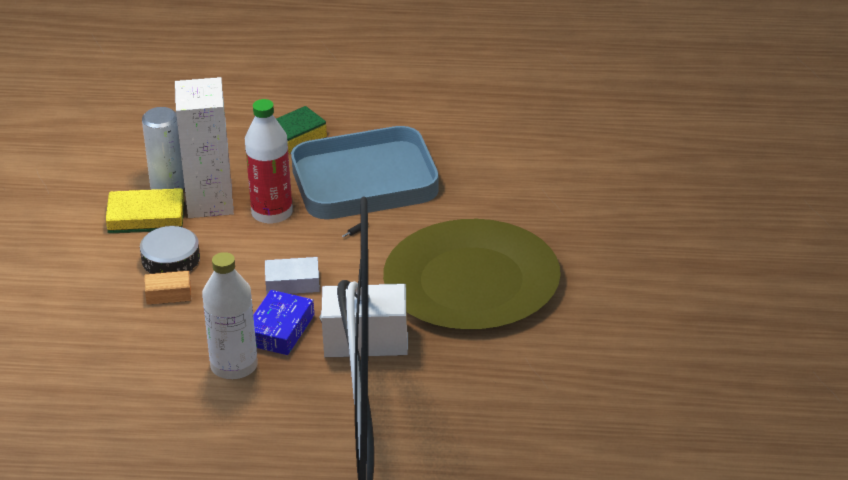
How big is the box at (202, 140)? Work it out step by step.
True span ≈ 20.9 cm
Edges: (197, 79), (210, 215)
Apparent span = √((210 − 197)² + (215 − 79)²) = 137 px
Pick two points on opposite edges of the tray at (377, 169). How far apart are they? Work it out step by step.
True span ≈ 20.8 cm
Edges: (297, 183), (432, 161)
Apparent span = √((432 − 297)² + (183 − 161)²) = 137 px
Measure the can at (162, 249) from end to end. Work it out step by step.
True span ≈ 8.3 cm
Edges: (140, 251), (198, 247)
Apparent span = √((198 − 140)² + (251 − 247)²) = 58 px
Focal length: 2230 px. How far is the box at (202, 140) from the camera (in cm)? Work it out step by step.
Depth = focal length × true span ÷ apparent span = 2230 × 20.9 ÷ 137 = 340.2 cm
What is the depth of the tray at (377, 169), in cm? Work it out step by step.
Depth = focal length × true span ÷ apparent span = 2230 × 20.8 ÷ 137 = 338.6 cm
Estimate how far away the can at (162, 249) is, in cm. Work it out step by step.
Depth = focal length × true span ÷ apparent span = 2230 × 8.3 ÷ 58 = 319.1 cm
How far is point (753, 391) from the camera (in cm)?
299.5
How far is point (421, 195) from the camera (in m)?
3.34
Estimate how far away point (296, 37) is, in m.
3.72
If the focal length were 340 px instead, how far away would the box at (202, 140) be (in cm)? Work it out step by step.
Depth = focal length × true span ÷ apparent span = 340 × 20.9 ÷ 137 = 51.9 cm
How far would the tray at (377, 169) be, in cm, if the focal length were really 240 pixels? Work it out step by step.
Depth = focal length × true span ÷ apparent span = 240 × 20.8 ÷ 137 = 36.4 cm
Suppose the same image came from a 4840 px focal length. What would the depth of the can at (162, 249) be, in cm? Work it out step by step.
Depth = focal length × true span ÷ apparent span = 4840 × 8.3 ÷ 58 = 692.6 cm
